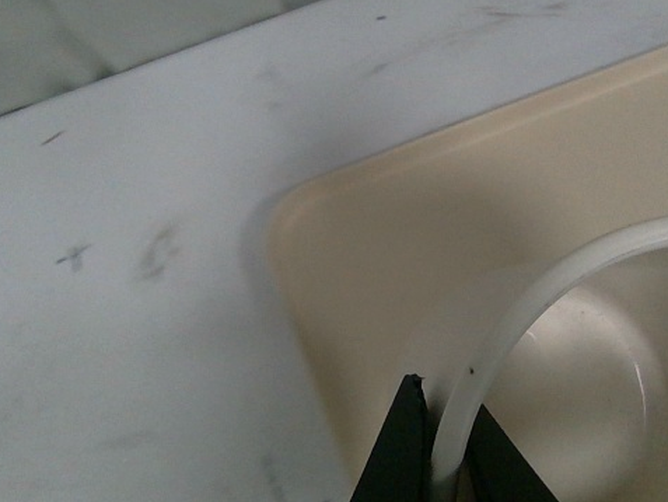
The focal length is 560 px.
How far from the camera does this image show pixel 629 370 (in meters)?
0.148

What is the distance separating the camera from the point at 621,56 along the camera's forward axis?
0.314 meters

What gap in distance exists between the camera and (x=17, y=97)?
1.095 ft

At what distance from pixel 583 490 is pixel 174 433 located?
0.183 m

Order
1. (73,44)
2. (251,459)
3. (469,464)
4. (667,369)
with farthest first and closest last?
1. (73,44)
2. (251,459)
3. (667,369)
4. (469,464)

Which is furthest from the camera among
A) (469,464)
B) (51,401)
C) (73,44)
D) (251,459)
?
(73,44)

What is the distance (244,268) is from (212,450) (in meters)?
0.089

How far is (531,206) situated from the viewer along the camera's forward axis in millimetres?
281

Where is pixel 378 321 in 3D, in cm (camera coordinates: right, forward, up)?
(2.2, 26.7, -3.4)

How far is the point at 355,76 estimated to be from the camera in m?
0.332

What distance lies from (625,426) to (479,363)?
0.098m

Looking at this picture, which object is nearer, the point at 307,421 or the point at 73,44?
the point at 307,421

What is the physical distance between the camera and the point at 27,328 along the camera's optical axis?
29.1 cm

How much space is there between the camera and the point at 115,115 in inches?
13.38

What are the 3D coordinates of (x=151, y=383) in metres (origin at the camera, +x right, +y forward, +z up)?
(-0.087, 0.272, -0.063)

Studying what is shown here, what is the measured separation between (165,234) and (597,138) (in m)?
0.237

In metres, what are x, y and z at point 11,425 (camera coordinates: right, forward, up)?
(-0.153, 0.272, -0.083)

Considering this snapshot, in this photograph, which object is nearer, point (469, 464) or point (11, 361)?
point (469, 464)

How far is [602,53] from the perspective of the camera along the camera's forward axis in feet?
1.040

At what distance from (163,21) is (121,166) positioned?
0.083 m

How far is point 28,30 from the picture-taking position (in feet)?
0.945

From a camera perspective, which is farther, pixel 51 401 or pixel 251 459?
pixel 51 401

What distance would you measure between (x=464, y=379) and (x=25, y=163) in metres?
0.329
